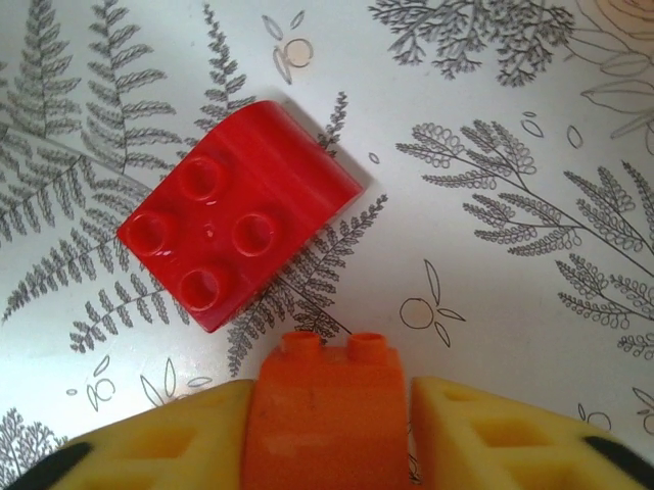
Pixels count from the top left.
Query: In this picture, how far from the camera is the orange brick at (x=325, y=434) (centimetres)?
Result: 7.9 centimetres or so.
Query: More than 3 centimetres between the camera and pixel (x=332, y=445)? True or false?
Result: true
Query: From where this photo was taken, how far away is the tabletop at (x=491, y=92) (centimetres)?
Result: Depth: 9.9 centimetres.
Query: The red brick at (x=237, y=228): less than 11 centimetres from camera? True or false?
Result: true
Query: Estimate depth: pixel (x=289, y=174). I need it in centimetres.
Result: The camera is 8.6 centimetres from pixel (x=289, y=174).
